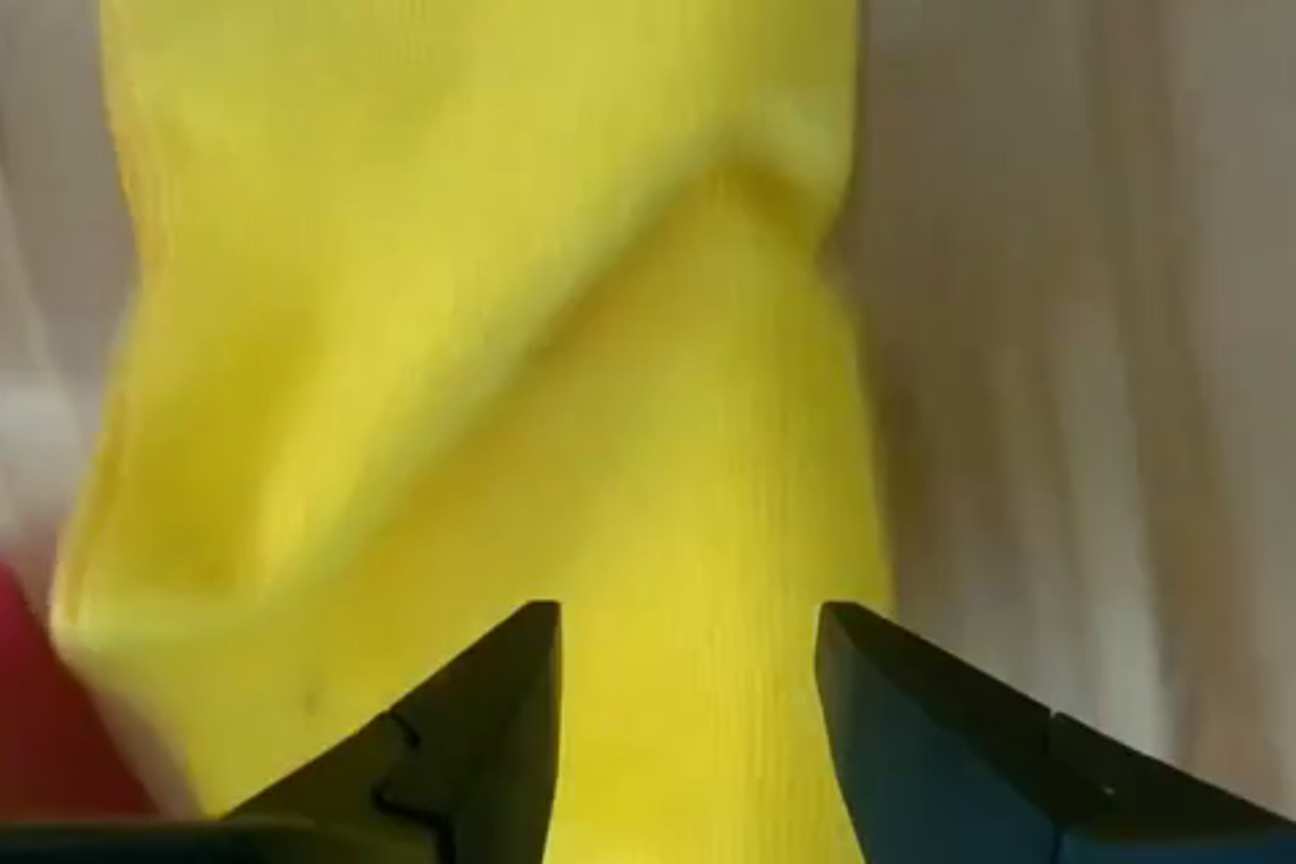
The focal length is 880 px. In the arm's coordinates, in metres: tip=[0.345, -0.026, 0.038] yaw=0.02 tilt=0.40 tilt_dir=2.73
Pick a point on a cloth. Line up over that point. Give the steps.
Cloth: at (484, 395)
Spot straight below the gripper: (769, 569)
Offset right in the image ≈ -0.050 m
Offset up in the image ≈ 0.028 m
Image right, in the arm's axes = (cos(yaw), sin(yaw)) = (cos(0.02), sin(0.02)) = (1.000, 0.020)
Image up, in the arm's axes = (-sin(yaw), cos(yaw)) = (-0.020, 1.000)
Move = offset right × image right + offset up × image up = -0.050 × (1.000, 0.020) + 0.028 × (-0.020, 1.000) = (-0.051, 0.027) m
Target = tip + move = (0.345, -0.026) + (-0.051, 0.027) = (0.294, 0.001) m
Length of the move = √((-0.051)² + 0.027²) = 0.058 m
Lined up before the move (within 0.02 m)? 0.058 ≥ 0.02, so no
